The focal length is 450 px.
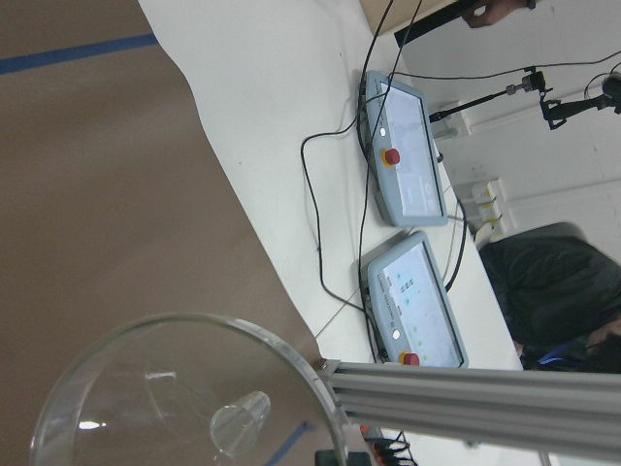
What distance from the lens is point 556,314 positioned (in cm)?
125.1

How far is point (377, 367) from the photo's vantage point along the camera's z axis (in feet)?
1.431

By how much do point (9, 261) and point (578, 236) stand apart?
1.404 meters

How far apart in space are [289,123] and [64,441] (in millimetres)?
546

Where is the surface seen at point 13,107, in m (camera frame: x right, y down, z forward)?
(-0.205, -0.088, 0.309)

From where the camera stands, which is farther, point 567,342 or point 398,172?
point 567,342

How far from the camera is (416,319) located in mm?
789

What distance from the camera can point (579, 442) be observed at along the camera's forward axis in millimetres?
294

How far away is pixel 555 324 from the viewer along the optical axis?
1.263 meters

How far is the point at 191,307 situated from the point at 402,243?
1.596 ft

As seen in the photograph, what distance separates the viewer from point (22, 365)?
291mm

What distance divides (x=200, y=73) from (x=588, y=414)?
52.4 cm

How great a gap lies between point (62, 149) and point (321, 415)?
270 millimetres

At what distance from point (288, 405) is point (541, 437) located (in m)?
0.209

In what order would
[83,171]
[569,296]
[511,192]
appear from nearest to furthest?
[83,171]
[569,296]
[511,192]

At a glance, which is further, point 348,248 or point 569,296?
point 569,296

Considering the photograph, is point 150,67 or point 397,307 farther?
point 397,307

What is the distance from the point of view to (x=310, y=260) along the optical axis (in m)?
0.655

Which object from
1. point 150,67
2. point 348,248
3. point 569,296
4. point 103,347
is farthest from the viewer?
point 569,296

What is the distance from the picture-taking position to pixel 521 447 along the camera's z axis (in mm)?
326

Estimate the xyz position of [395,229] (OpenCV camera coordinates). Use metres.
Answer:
(0.158, -0.010, 0.839)

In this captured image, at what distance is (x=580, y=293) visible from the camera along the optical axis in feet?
3.958

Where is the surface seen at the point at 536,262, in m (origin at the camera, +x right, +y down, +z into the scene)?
(0.638, 0.078, 1.274)
